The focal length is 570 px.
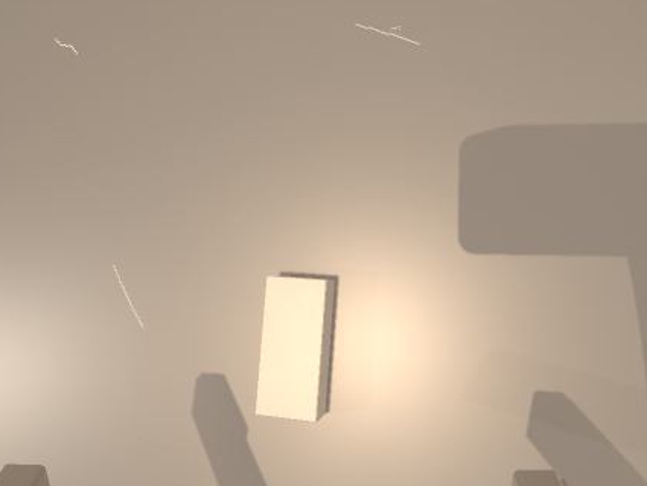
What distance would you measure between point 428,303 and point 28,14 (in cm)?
21.4

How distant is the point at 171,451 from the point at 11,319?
8.9 centimetres

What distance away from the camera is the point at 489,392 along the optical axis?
0.199 meters

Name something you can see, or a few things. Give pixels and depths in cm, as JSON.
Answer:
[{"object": "block", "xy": [294, 348], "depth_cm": 19.8}]

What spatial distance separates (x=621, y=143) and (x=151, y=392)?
0.196 metres

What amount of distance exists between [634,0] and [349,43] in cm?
10.2

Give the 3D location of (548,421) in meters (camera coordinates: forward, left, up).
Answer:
(0.194, -0.076, -0.060)

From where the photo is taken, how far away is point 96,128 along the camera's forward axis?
239 mm

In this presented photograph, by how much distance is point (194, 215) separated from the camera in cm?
22.7

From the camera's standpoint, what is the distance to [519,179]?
0.203 metres

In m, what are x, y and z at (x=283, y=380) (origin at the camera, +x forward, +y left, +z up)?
(0.198, 0.014, -0.047)

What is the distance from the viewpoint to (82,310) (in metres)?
0.233

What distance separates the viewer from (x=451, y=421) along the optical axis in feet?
0.658

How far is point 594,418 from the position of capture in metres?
0.192

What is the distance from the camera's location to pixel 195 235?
0.741ft
